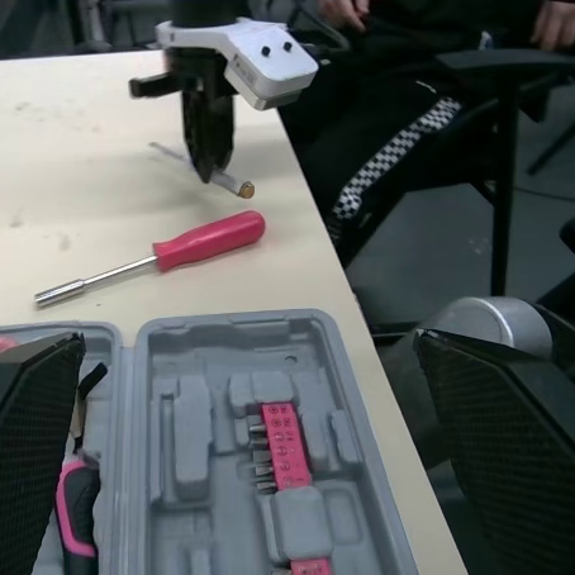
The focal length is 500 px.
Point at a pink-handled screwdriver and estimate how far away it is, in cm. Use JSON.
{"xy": [218, 237], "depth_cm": 35.8}
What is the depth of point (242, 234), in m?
0.36
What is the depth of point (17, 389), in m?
0.07
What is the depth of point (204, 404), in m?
0.26
